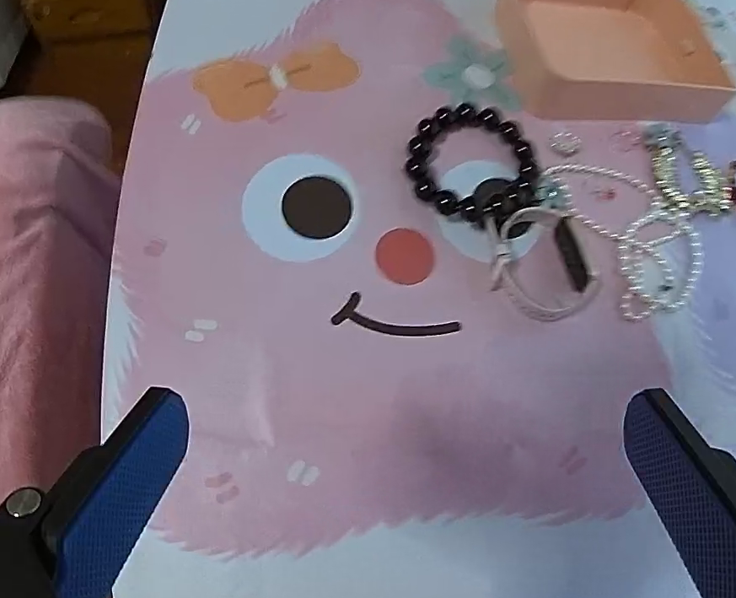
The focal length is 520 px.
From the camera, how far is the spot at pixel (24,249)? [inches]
17.2in
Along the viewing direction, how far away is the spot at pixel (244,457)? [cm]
25.4cm
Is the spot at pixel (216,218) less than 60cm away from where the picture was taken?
yes
